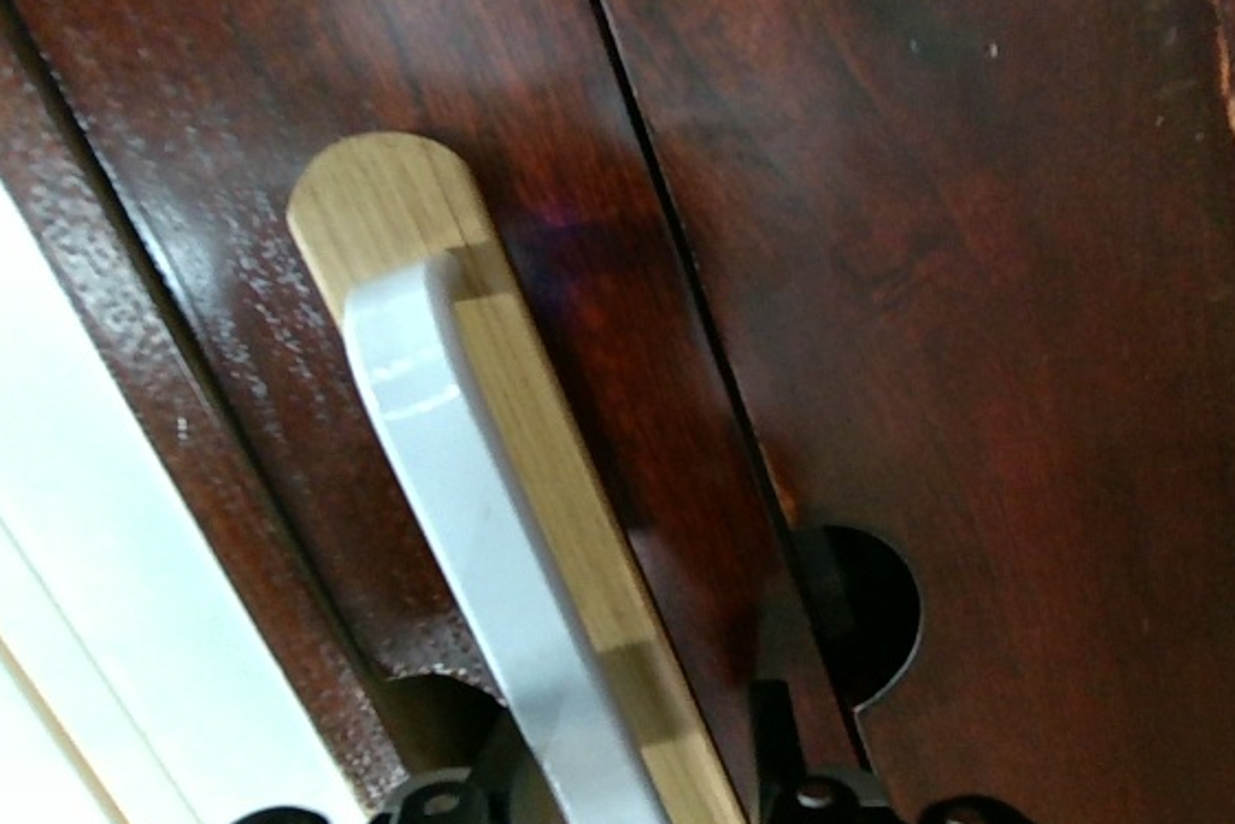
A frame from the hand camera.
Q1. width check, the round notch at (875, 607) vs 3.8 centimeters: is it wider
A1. no

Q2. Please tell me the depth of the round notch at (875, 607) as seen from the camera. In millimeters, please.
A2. 167 millimeters

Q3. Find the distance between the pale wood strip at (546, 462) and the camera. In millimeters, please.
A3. 146 millimeters

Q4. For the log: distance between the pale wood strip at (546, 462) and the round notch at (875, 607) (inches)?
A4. 3 inches

